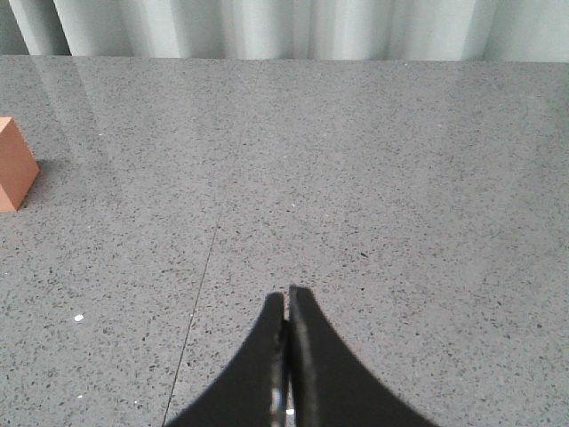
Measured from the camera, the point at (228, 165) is 437 millimeters away.
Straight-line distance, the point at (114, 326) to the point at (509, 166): 379 millimeters.
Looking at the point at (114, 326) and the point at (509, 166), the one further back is the point at (509, 166).
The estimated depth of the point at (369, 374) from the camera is 75 millimeters.
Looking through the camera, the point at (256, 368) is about 77 millimeters away.
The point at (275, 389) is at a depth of 71 millimeters.
